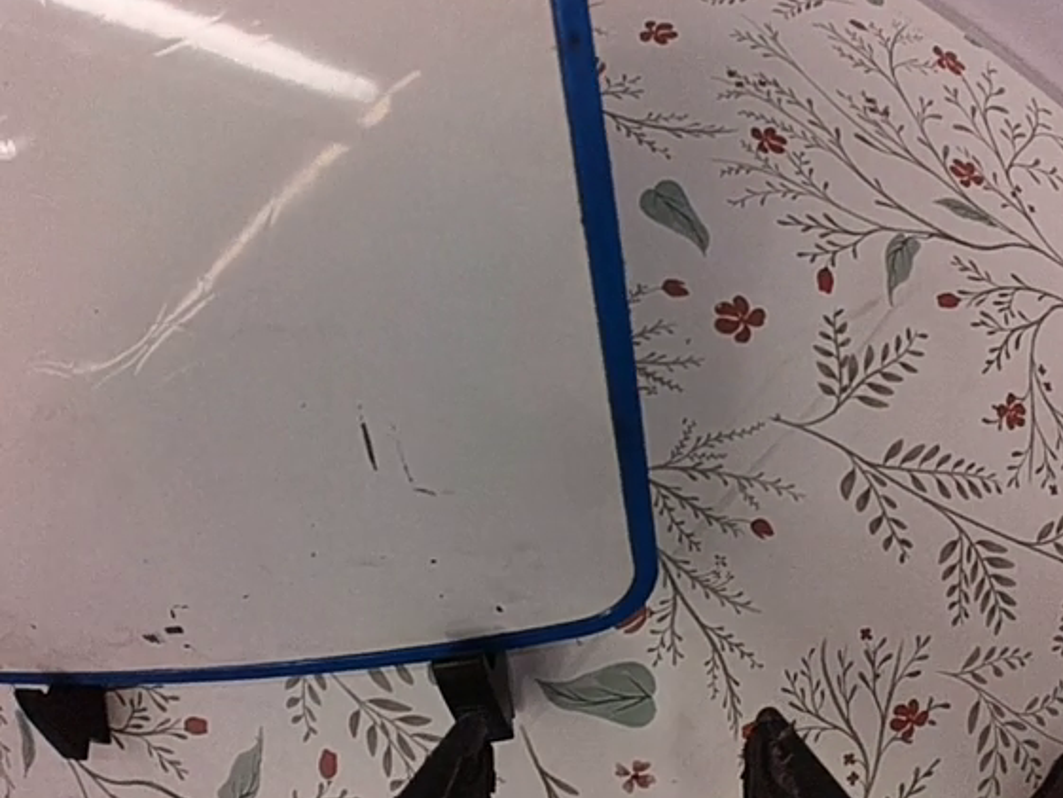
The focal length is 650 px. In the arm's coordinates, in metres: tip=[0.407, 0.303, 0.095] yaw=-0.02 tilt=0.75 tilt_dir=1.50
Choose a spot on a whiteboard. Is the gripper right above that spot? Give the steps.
Whiteboard: at (313, 317)
Spot straight below the gripper: (606, 683)
Error right in the picture ≈ -0.051 m
Error up in the picture ≈ 0.070 m
Picture right, in the arm's axes = (cos(yaw), sin(yaw)) = (cos(-0.02), sin(-0.02)) = (1.000, -0.020)
Picture up, in the arm's axes = (-sin(yaw), cos(yaw)) = (0.020, 1.000)
Move = error right * picture right + error up * picture up = -0.051 * (1.000, -0.020) + 0.070 * (0.020, 1.000) = (-0.050, 0.071) m
Goal = tip + move = (0.407, 0.303) + (-0.050, 0.071) = (0.357, 0.374) m
Distance to move = sqrt((-0.050)^2 + 0.071^2) = 0.087 m
Lined up (within 0.02 m)? 0.087 >= 0.02, so no
